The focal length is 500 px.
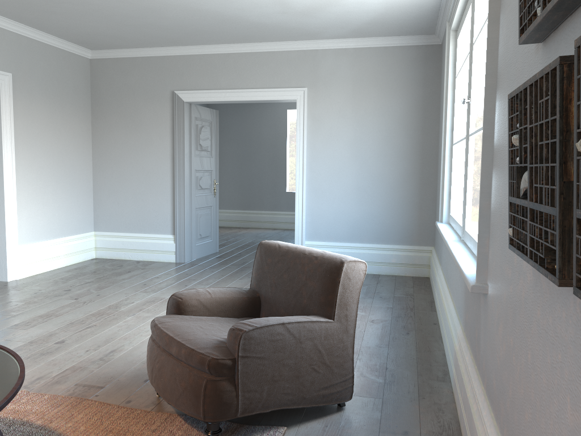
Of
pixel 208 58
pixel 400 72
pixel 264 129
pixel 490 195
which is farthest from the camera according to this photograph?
pixel 264 129

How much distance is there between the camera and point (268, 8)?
4734mm

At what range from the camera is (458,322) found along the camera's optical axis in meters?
2.97

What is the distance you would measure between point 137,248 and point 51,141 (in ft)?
5.57

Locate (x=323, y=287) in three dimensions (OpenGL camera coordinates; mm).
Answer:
(163, -365, -2522)

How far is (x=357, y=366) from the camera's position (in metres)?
3.17

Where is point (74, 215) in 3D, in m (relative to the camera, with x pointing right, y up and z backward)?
(-2.76, -0.01, -6.44)

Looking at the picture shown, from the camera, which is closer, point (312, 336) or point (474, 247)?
point (312, 336)

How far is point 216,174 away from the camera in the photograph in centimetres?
732

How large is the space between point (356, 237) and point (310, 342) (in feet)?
12.3

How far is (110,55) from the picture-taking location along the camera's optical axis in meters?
6.55

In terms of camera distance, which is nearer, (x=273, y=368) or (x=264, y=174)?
(x=273, y=368)

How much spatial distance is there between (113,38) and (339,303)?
16.0 feet

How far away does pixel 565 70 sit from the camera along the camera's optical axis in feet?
2.91

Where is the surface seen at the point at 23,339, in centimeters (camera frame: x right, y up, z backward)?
(-191, -89, -360)

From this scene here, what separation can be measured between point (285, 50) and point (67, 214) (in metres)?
3.38

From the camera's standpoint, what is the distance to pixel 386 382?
2.93 m

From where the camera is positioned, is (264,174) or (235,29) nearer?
(235,29)

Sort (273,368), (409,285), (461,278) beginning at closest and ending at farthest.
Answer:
(273,368)
(461,278)
(409,285)

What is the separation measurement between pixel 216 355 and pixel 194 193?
15.6 feet

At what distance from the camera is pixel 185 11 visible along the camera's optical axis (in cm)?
487

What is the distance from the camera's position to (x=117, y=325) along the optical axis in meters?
3.93

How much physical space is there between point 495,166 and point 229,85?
188 inches
